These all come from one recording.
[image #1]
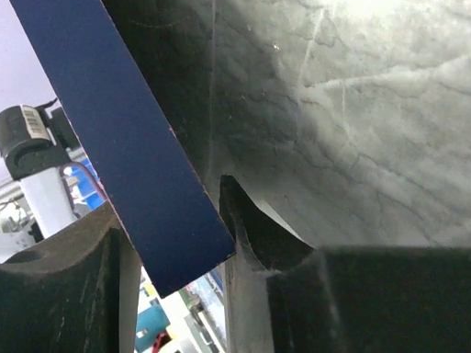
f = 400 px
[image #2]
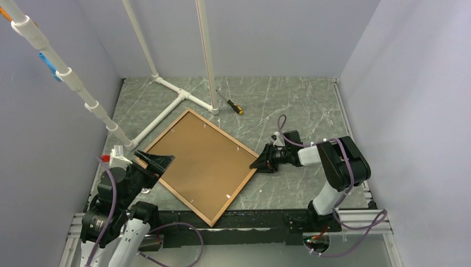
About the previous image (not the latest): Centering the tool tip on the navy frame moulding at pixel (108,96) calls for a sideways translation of 1.6 centimeters to the left.
